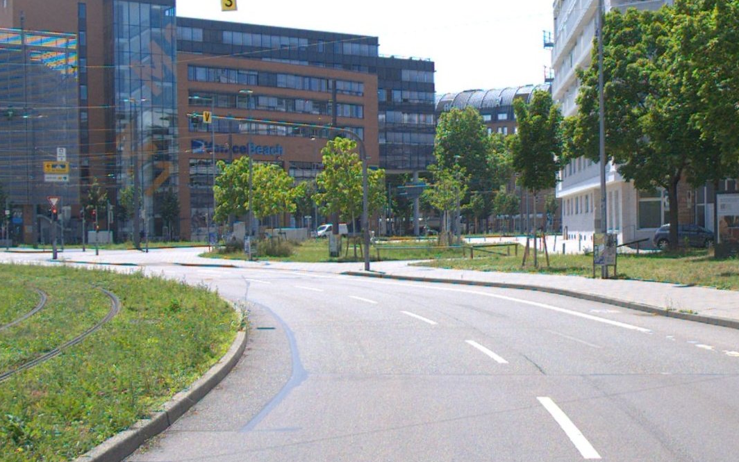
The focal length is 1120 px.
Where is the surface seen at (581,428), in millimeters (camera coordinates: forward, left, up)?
(8808, -1687, -1492)

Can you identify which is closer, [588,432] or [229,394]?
[588,432]

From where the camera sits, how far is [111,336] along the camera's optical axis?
14.9 metres

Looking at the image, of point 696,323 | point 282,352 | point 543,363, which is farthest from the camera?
point 696,323

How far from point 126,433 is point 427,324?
11945 millimetres

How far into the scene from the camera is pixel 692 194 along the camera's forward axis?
210 feet

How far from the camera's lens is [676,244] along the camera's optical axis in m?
51.7

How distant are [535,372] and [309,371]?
257 cm

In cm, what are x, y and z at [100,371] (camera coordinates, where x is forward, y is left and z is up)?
(1119, 262, -130)

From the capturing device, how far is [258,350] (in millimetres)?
15005

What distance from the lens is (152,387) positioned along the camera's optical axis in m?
10.0

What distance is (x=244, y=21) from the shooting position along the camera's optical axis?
21.8 metres

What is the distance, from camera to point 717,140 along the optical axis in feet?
114

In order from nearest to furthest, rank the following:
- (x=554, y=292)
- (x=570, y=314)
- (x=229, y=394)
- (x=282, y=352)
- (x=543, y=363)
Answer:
(x=229, y=394) → (x=543, y=363) → (x=282, y=352) → (x=570, y=314) → (x=554, y=292)

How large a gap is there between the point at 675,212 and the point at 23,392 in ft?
194

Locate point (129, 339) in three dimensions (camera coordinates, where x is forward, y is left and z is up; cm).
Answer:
(1395, 291, -126)

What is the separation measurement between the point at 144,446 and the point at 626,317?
14748mm

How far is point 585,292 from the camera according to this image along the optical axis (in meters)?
27.2

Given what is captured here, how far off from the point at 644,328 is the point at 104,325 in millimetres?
8710

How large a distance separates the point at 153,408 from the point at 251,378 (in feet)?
10.0

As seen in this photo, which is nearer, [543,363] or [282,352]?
[543,363]

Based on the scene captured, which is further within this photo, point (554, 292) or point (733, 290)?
point (554, 292)

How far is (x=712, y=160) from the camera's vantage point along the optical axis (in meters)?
42.1
